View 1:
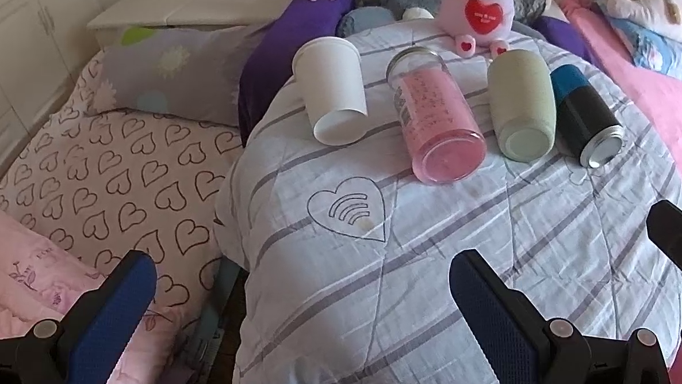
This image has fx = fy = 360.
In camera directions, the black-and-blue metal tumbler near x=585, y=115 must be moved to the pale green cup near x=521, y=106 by 8.9 cm left, 0.5 cm up and 0.6 cm forward.
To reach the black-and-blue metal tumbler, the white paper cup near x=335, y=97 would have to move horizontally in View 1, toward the right.
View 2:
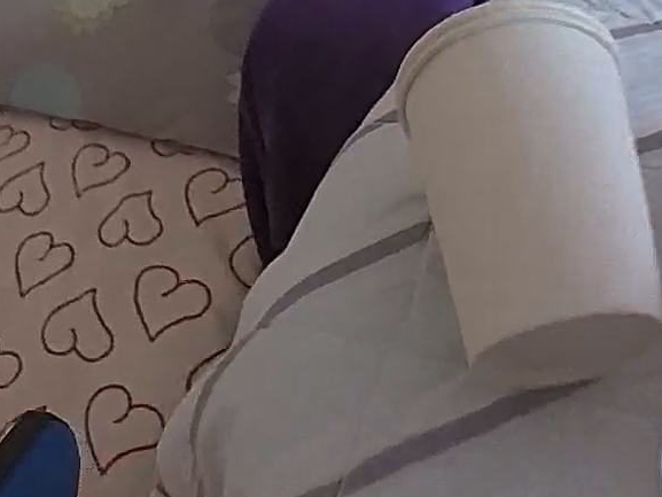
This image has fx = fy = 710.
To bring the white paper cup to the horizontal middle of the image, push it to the left.
